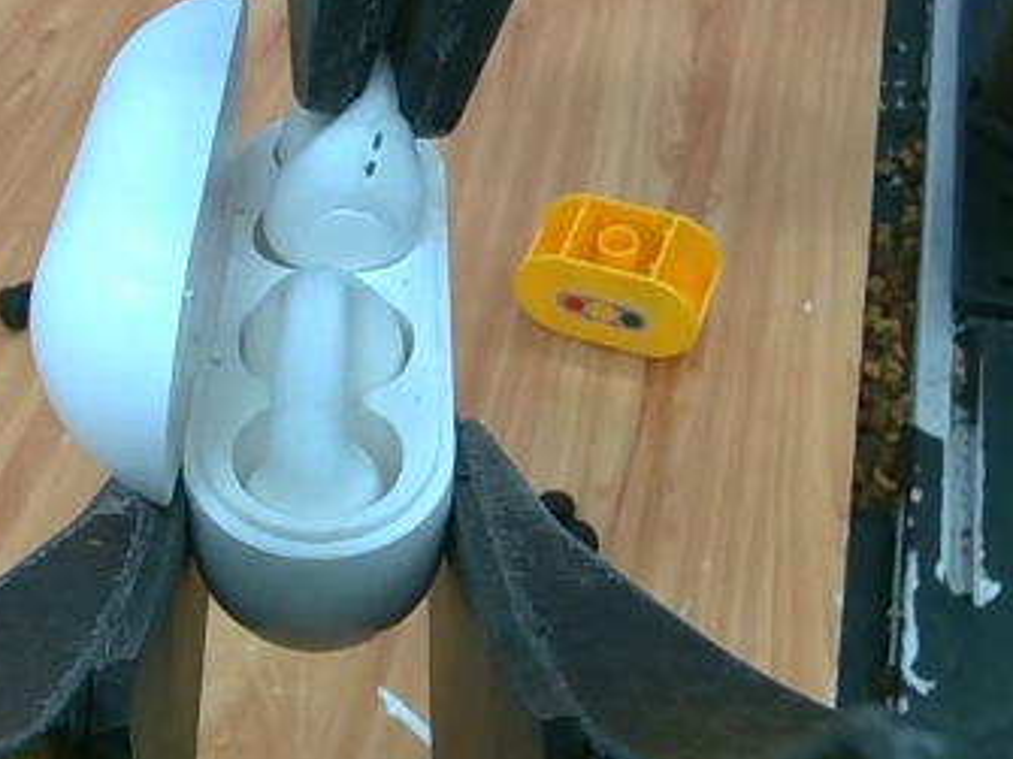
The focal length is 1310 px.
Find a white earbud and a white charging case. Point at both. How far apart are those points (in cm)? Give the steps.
White earbud: at (346, 192), depth ≈ 12.8 cm
White charging case: at (158, 291), depth ≈ 10.6 cm
Offset across the image ≈ 1.8 cm
Depth offset = 12.8 - 10.6 = 2.2 cm
Total distance = √(offset across the image² + depth offset²) = √(1.8² + 2.2²) = 2.8 cm
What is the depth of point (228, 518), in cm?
10.9
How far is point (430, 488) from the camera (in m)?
0.112
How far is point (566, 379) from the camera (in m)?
0.446
